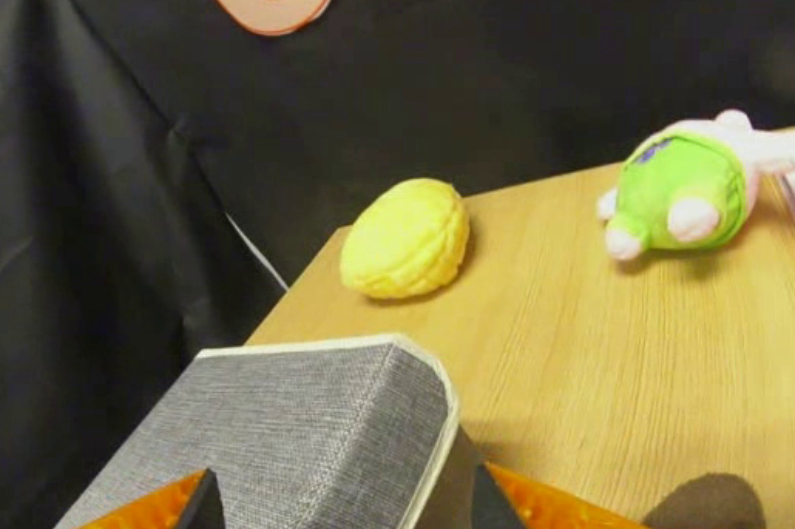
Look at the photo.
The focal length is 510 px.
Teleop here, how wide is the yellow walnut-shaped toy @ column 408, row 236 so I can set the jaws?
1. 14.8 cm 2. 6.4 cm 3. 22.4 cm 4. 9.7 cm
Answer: 1
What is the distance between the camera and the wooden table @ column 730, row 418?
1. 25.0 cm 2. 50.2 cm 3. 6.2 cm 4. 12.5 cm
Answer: 1
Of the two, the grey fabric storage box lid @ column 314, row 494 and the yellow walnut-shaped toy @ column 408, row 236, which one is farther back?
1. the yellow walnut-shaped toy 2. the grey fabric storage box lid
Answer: 1
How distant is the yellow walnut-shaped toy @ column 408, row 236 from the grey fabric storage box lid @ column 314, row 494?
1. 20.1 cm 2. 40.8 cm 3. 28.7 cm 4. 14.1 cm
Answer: 2
